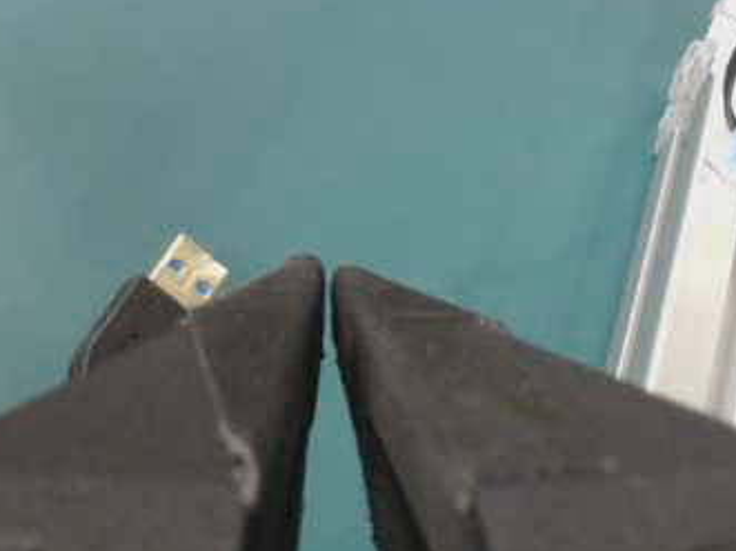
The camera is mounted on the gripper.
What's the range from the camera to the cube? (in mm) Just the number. Not found
